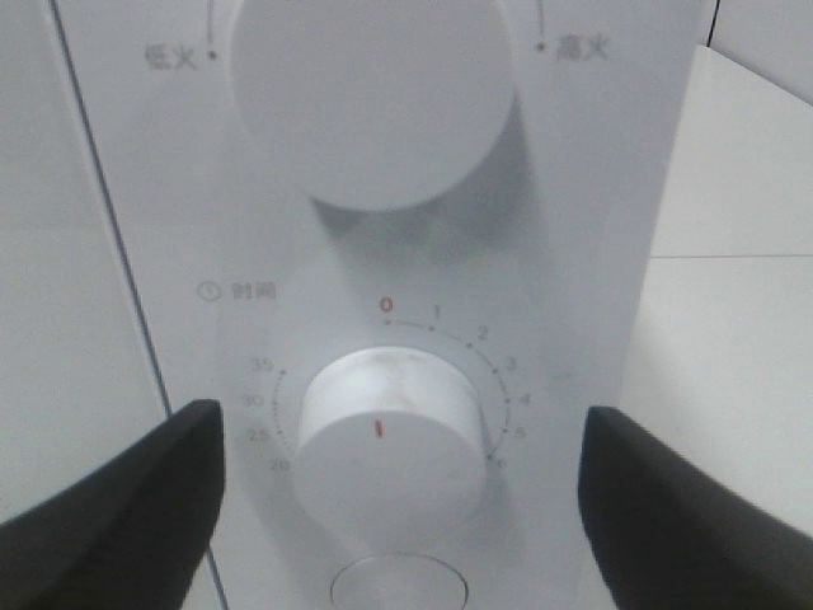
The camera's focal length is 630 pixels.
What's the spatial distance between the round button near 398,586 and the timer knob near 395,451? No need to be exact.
3 inches or so.
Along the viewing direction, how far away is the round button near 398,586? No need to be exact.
About 6 inches.
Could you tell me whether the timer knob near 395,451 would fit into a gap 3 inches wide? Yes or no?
yes
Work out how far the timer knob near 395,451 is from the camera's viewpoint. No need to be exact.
Looks like 5 inches.
